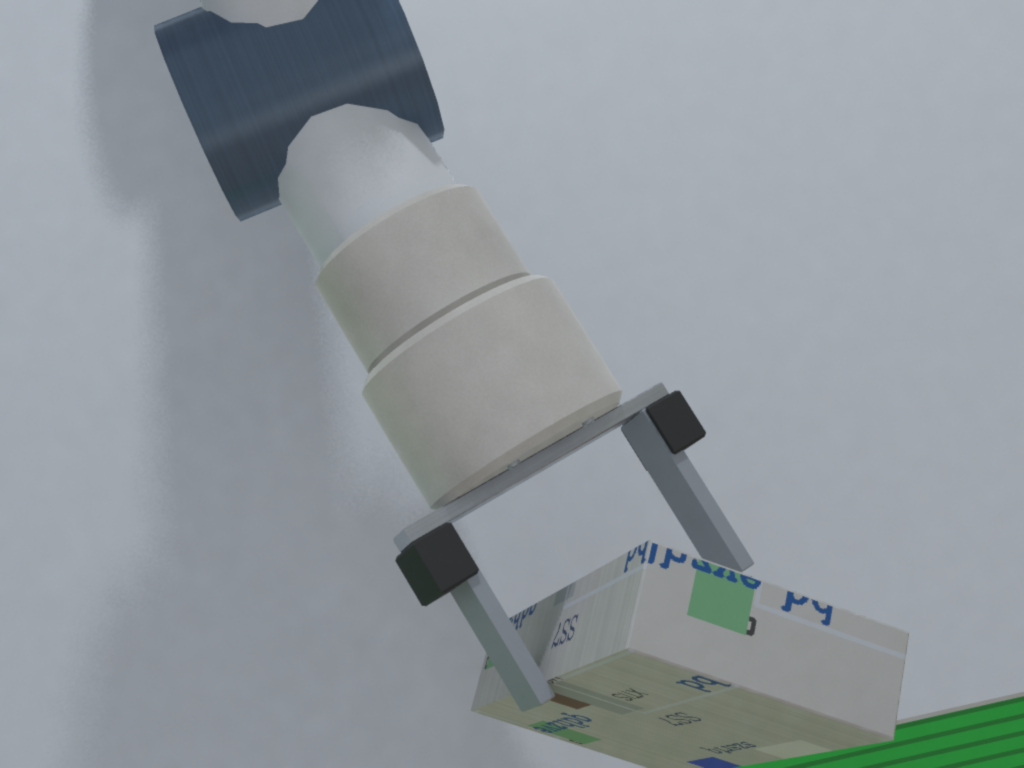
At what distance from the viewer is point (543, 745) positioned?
0.65 meters

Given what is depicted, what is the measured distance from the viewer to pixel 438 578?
498 mm

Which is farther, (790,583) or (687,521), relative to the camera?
(790,583)

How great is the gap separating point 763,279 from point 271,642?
0.950 ft

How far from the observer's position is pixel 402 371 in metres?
0.51

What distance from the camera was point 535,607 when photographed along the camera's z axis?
54.8 cm

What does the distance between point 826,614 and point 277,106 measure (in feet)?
0.86

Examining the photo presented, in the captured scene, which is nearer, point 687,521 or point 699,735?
point 699,735

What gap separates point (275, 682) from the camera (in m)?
0.66

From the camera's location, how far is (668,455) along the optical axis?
1.787ft

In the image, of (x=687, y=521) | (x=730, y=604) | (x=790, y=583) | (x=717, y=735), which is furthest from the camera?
(x=790, y=583)

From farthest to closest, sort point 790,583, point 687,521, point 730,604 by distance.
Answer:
point 790,583 → point 687,521 → point 730,604

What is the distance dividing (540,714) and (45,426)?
28.7 centimetres

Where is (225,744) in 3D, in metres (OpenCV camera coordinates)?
(-0.130, 0.163, 0.654)

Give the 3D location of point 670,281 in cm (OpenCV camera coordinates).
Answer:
(7.7, -5.0, 69.9)

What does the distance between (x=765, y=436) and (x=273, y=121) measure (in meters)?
0.29

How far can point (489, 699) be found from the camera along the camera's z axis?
22.23 inches

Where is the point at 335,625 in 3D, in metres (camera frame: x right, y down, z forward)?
(-0.081, 0.111, 0.665)

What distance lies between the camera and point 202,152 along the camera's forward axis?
0.72 metres

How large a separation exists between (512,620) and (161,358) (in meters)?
0.23

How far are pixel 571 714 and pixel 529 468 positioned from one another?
9.6cm

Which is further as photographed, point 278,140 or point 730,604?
point 278,140

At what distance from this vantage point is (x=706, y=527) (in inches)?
21.47
